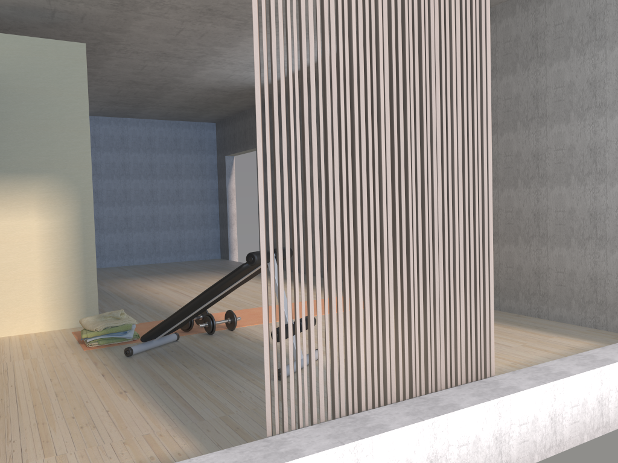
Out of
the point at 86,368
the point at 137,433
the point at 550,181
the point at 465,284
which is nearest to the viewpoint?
the point at 465,284

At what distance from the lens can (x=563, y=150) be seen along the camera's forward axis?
4.31m

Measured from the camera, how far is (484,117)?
226 cm

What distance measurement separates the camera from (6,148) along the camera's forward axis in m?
4.45

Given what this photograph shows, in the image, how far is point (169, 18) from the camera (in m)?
4.89

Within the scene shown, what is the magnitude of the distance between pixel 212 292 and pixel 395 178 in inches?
70.9

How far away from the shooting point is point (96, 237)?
9.78 m

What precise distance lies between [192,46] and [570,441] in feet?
16.7

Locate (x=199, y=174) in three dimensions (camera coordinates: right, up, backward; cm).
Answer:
(-220, 114, -1073)

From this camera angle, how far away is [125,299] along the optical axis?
6169 mm

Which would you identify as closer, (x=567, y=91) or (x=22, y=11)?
(x=567, y=91)

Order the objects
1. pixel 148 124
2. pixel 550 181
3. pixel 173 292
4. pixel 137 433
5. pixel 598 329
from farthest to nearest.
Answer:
pixel 148 124 → pixel 173 292 → pixel 550 181 → pixel 598 329 → pixel 137 433

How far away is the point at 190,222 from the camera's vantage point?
10654 millimetres

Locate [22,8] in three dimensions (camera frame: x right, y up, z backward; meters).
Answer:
(-2.43, 1.89, -4.53)

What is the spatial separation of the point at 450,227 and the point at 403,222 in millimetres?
248

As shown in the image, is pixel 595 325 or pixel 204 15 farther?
pixel 204 15

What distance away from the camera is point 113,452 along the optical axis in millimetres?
2259

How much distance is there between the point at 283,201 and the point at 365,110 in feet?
21.4

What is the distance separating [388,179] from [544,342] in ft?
8.10

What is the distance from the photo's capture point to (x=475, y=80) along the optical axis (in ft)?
7.30

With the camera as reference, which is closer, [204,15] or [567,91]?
[567,91]

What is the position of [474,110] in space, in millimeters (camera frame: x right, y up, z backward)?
(690, 504, -2231)

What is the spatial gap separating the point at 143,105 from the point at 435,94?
764 cm
